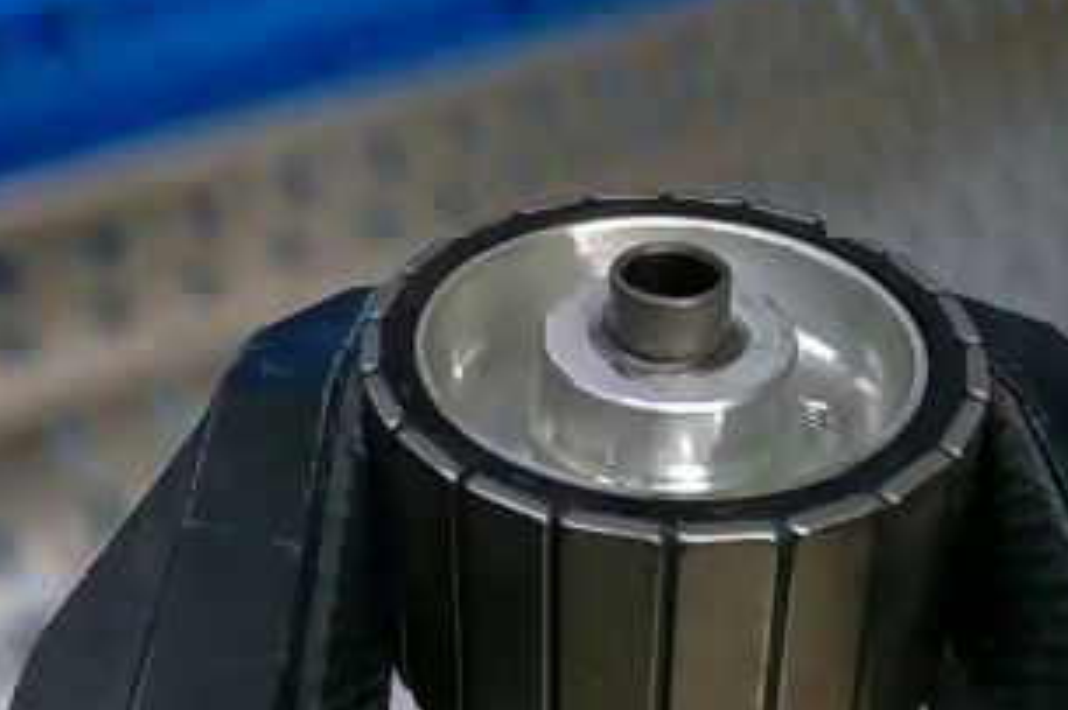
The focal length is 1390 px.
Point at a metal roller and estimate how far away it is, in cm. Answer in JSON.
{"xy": [674, 428], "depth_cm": 7.2}
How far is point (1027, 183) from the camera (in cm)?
28.2
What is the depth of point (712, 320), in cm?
7.6
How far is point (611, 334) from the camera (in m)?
0.08
